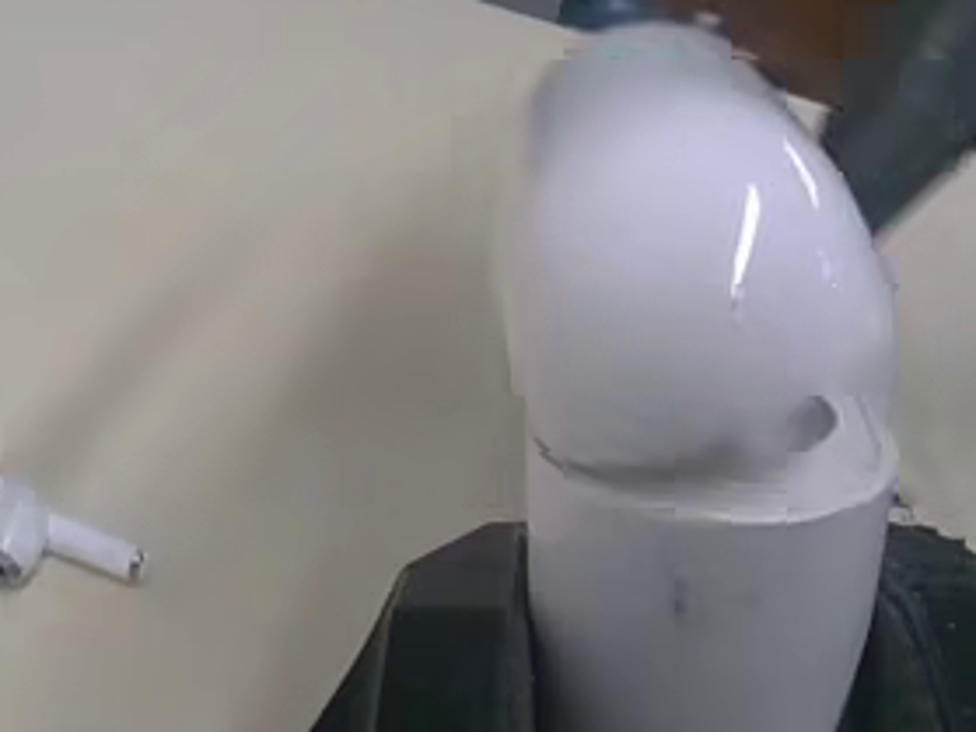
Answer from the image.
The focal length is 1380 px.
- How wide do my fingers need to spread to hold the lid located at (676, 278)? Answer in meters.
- approx. 0.019 m
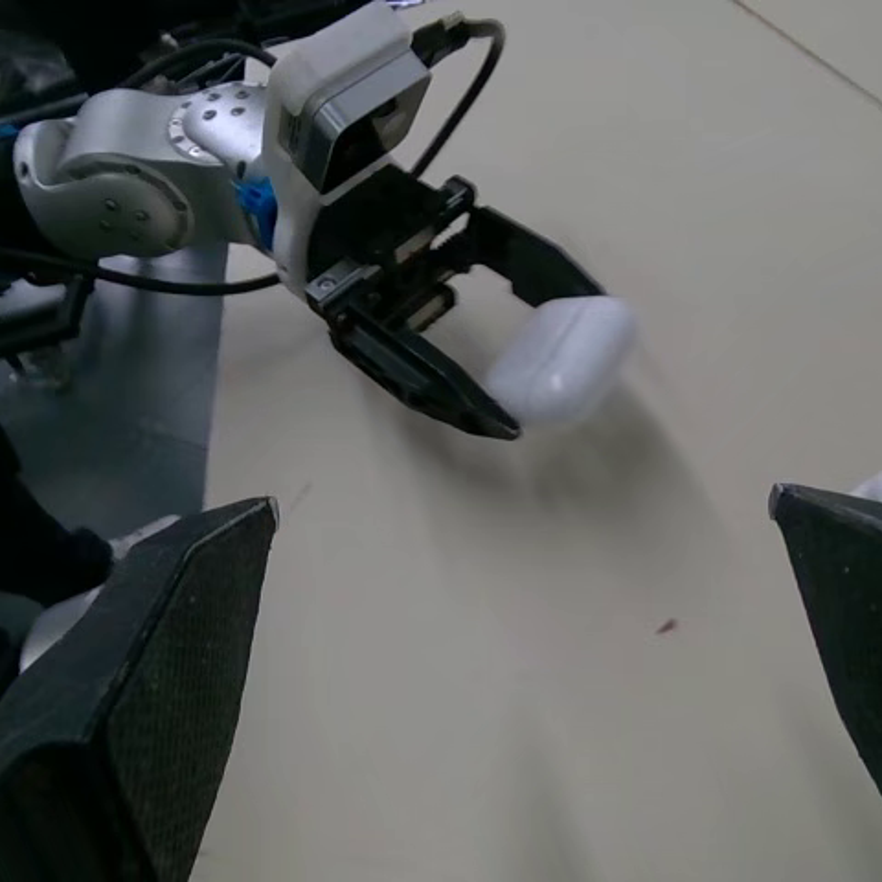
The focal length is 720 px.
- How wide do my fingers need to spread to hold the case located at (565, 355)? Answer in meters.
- approx. 0.055 m
